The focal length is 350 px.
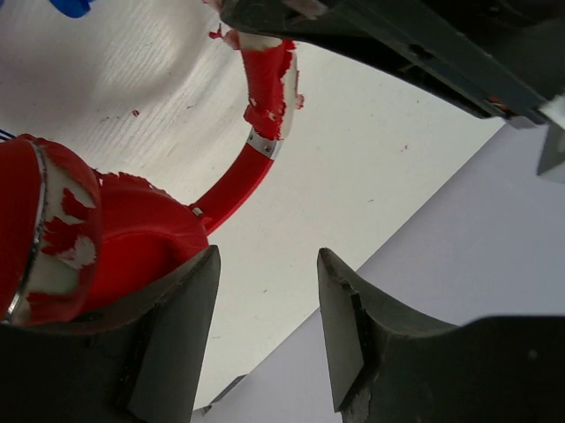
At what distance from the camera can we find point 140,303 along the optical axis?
3.34 inches

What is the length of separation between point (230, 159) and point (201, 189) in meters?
0.04

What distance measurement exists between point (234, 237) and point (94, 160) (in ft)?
0.59

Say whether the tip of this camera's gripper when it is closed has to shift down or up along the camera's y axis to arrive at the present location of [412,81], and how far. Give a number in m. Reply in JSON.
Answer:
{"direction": "up", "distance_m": 0.066}

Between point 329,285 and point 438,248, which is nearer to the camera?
point 329,285

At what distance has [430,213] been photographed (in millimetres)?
625

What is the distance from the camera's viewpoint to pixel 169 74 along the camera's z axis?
22.4cm

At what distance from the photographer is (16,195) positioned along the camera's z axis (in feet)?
0.32

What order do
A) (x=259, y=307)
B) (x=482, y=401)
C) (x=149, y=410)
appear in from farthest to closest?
1. (x=259, y=307)
2. (x=149, y=410)
3. (x=482, y=401)

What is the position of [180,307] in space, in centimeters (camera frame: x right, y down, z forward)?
(-2.8, 2.5, 9.4)

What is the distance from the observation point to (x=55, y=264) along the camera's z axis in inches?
3.87

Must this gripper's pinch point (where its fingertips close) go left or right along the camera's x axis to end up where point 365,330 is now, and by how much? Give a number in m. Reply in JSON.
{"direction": "right", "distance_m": 0.023}

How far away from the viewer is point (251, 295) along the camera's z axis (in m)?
0.51

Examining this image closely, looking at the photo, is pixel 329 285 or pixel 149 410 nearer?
pixel 149 410

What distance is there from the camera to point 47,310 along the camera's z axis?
100mm

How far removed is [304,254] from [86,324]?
0.45m

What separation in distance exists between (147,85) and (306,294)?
1.564 feet

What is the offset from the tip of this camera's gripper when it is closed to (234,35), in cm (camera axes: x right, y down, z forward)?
(-1.7, -10.4, 1.7)

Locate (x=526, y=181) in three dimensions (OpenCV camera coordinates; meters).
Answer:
(0.392, -0.056, 0.550)

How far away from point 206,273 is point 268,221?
0.28 metres

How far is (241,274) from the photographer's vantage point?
0.45 metres

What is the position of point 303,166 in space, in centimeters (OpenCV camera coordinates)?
(2.1, -5.3, 36.3)

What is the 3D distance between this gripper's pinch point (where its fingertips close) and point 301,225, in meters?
0.30

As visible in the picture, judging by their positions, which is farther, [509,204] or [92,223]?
[509,204]

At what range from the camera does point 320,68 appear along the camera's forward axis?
0.29 m

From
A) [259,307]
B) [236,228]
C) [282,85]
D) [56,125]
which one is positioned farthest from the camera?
[259,307]
